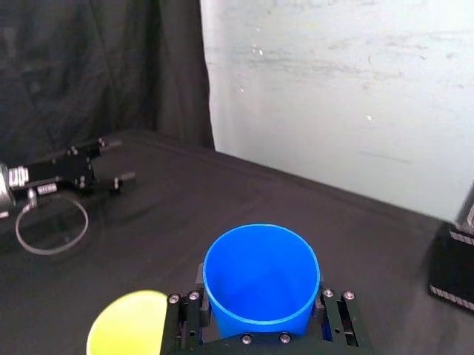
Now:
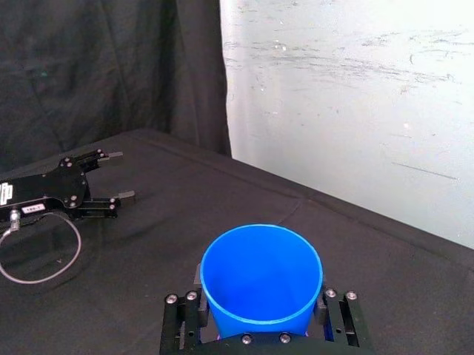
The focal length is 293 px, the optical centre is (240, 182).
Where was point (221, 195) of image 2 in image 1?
[208, 181]
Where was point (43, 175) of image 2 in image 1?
[53, 161]
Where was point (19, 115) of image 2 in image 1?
[14, 116]
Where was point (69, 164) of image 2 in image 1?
[75, 152]
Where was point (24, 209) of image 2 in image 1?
[38, 189]
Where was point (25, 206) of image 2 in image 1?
[40, 186]
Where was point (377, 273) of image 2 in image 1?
[340, 233]
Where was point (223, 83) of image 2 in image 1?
[206, 85]
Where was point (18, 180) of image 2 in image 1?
[31, 165]
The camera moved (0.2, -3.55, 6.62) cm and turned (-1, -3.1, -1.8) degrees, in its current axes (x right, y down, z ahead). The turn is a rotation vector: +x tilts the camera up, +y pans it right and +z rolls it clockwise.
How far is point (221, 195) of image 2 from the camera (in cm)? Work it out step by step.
In image 1: (208, 181)
Lens distortion: small
Without the rotation = (208, 181) rotated by (1, 3.1, 1.8) degrees = (224, 175)
Parallax in y = 175 − 195 = -20 px
Pixels from centre = 175 − 182 = -7 px
Depth = (focal length × move down − pixels from centre × move ahead) / parallax = (293 × (-3.55) − (-7) × 6.62) / (-20) = (-1040.15 − (-46.34)) / (-20) = -993.81 / (-20) = 49.7 cm
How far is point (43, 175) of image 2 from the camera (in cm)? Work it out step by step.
In image 1: (53, 161)
Lens distortion: small
Without the rotation = (53, 161) rotated by (1, 3.1, 1.8) degrees = (75, 151)
Parallax in x = 75 − 43 = 32 px
Pixels from centre = 75 − 240 = -165 px
Depth = (focal length × move right − pixels from centre × move ahead) / parallax = (293 × 0.2 − (-165) × 6.62) / 32 = (58.6 − (-1092.3)) / 32 = 1150.9 / 32 = 36.0 cm
